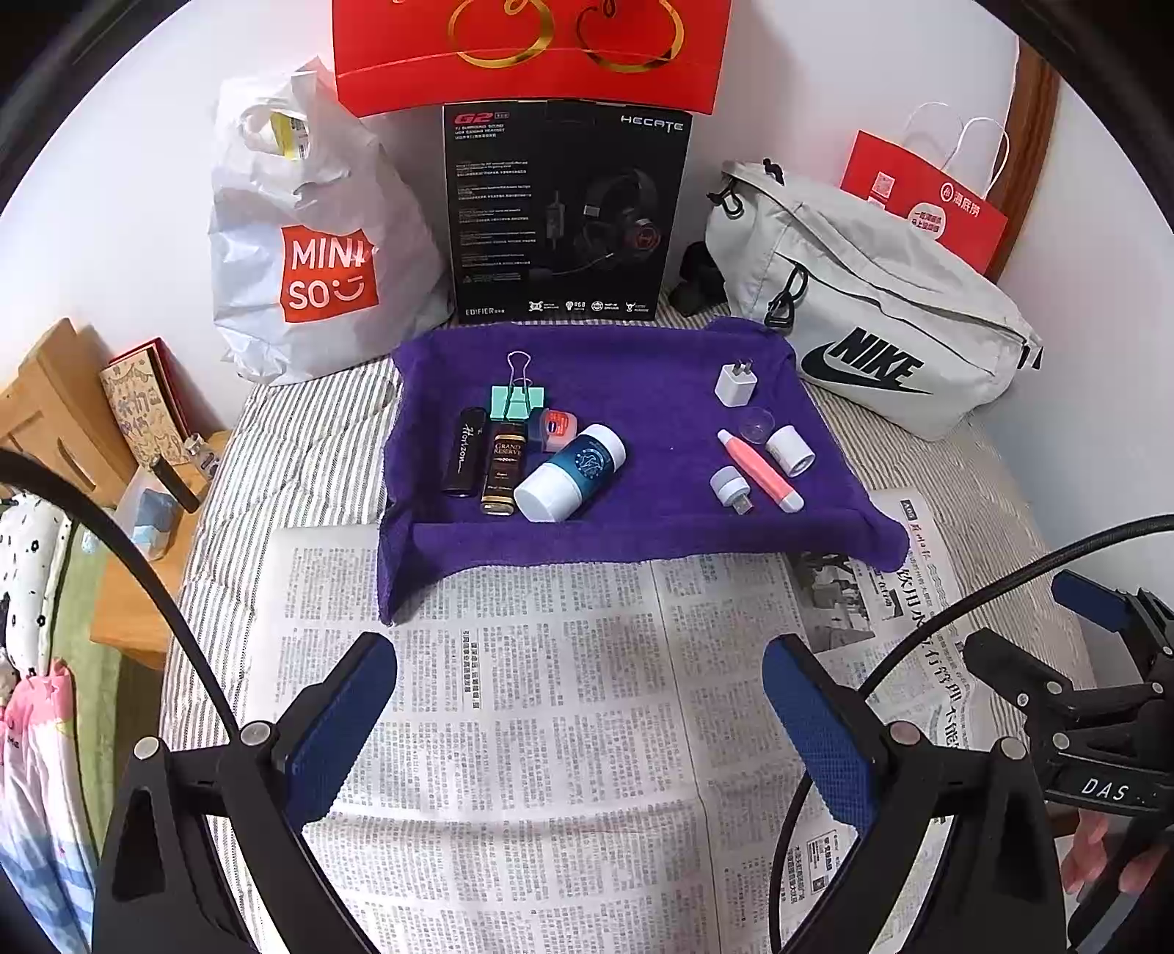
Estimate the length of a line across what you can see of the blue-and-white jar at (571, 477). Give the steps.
Real size ~ 3.6 cm
Edge pixels: (552, 456), (590, 498)
Size in pixels = sqrt((590 - 552)**2 + (498 - 456)**2) = 57 px
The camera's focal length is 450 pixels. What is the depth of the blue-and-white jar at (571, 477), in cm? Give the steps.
Depth = focal length * real size / size in pixels = 450 * 3.6 / 57 = 28.4 cm
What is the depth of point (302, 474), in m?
0.32
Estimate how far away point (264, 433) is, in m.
0.34
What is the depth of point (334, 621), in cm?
24.9
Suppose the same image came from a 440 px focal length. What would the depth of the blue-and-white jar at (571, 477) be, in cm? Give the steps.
Depth = focal length * real size / size in pixels = 440 * 3.6 / 57 = 27.8 cm
